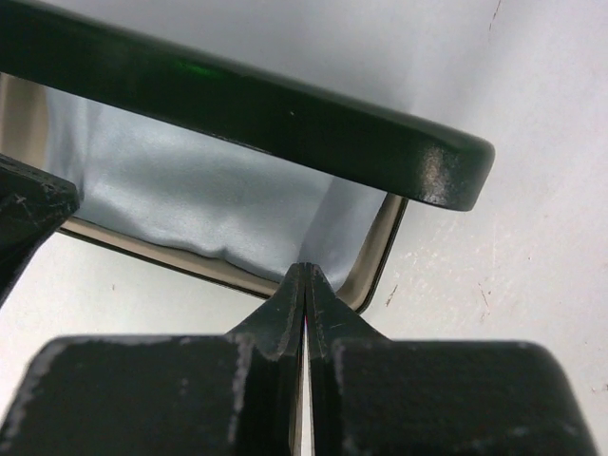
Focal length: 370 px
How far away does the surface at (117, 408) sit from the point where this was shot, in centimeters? 3.1cm, roughly.
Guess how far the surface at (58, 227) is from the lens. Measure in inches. Approximately 5.2in.
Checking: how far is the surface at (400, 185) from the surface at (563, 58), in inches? The distance is about 4.0in.
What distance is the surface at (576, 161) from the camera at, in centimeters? The depth is 14.1cm.
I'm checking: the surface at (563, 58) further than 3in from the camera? Yes.
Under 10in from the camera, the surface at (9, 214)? Yes.
